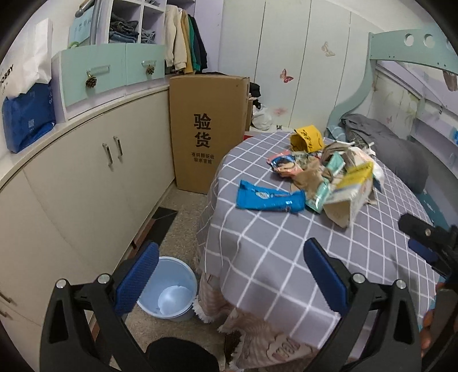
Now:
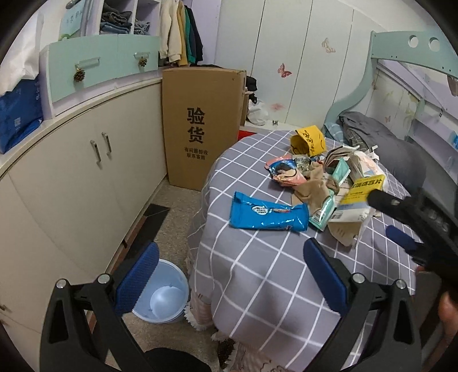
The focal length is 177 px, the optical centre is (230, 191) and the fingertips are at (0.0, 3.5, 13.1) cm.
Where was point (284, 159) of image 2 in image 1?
[284, 155]
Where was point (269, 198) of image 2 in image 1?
[271, 186]
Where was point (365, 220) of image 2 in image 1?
[356, 201]
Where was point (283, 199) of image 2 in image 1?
[283, 187]
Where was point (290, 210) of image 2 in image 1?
[289, 196]
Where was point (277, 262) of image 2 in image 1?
[278, 236]
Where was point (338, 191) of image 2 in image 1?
[333, 180]
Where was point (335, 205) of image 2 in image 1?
[330, 191]
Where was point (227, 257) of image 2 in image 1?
[235, 231]
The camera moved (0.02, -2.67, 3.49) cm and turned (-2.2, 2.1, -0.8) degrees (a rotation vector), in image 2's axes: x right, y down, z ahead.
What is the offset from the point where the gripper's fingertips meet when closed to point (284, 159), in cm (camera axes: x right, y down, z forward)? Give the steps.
Match in image 1: (284, 155)
Lens distortion: too large to triangulate
Depth ≈ 29.5 cm
Right of the camera ≈ 9.5 cm
Down from the camera ≈ -5.5 cm
From the fingertips = (right, down, depth) - fingertips = (9.5, -5.5, 29.5) - (0.0, 3.5, 13.1) = (9.5, -9.0, 16.4) cm
Between the fingers? no
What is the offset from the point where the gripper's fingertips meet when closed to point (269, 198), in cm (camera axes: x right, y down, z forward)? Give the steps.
Match in image 1: (271, 186)
Lens distortion: small
Without the rotation = (271, 186) rotated by (2.2, -2.1, 0.8) degrees = (264, 180)
Parallax in y = 180 - 198 = -18 px
Pixels from centre = 180 - 191 = -11 px
Depth = (focal length * move down - pixels from centre * move ahead) / parallax = (177 * (-2.67) - (-11) * 3.49) / (-18) = (-472.59 - (-38.39)) / (-18) = -434.2 / (-18) = 24.1 cm
Right of the camera ≈ 5.5 cm
Down from the camera ≈ 1.0 cm
From the fingertips = (right, down, depth) - fingertips = (5.5, 1.0, 24.1) - (0.0, 3.5, 13.1) = (5.5, -2.5, 11.0) cm
Between the fingers? no
